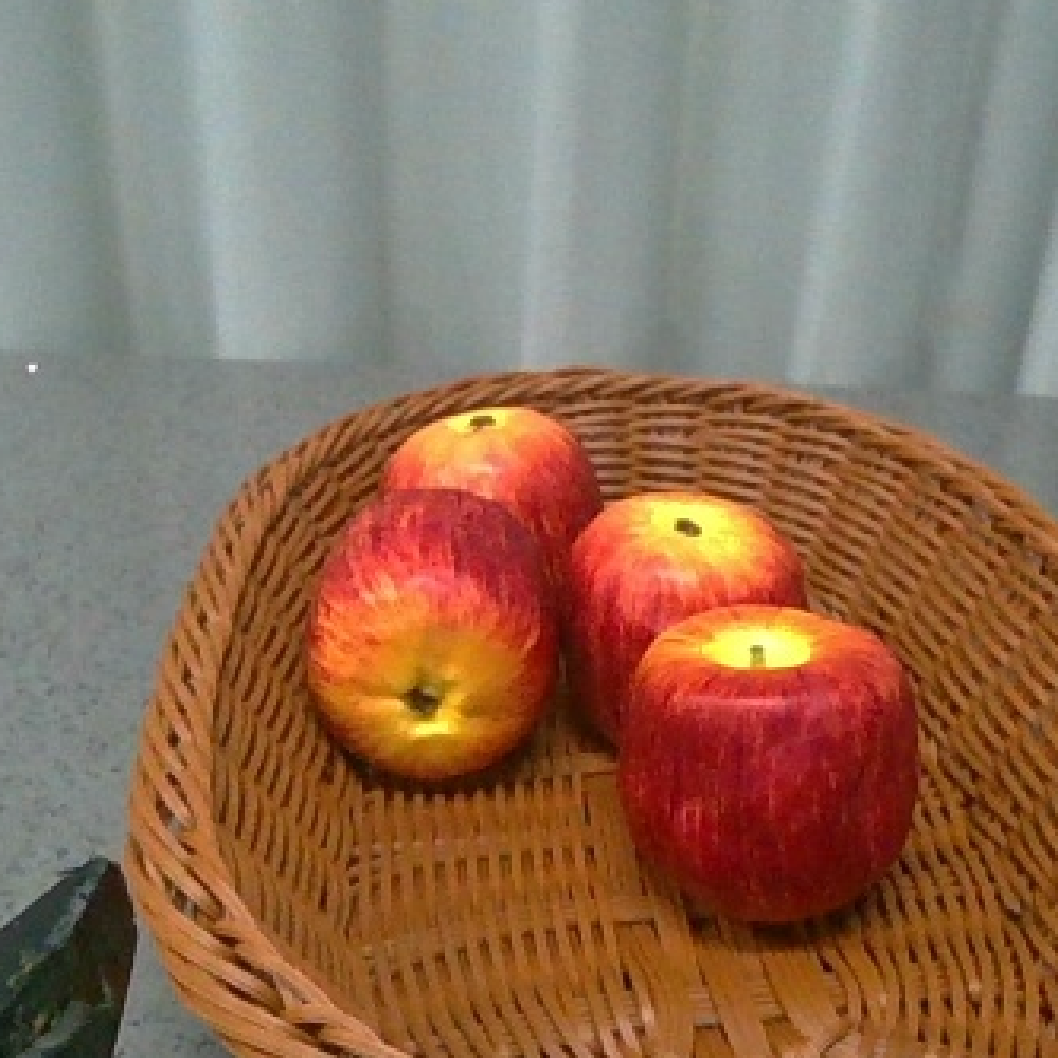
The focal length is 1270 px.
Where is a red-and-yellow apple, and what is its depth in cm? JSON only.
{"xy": [767, 770], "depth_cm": 26.0}
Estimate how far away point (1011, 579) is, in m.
0.355
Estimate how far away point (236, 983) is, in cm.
20.1
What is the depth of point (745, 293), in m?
0.665
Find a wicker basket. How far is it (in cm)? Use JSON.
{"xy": [907, 1053], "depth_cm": 25.9}
